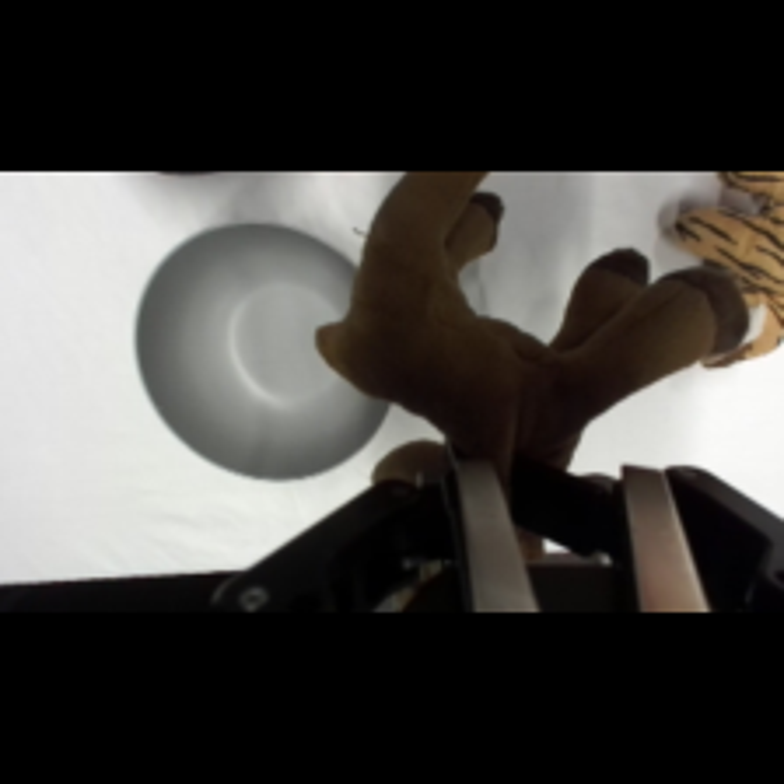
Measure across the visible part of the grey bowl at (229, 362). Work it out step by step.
Real size ≈ 17.6 cm
Opposite edges: (223, 228), (285, 476)
Size in the image = √((285 − 223)² + (476 − 228)²) = 256 px
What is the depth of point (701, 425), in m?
0.334
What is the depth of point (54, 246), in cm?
31.8
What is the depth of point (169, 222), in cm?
30.8
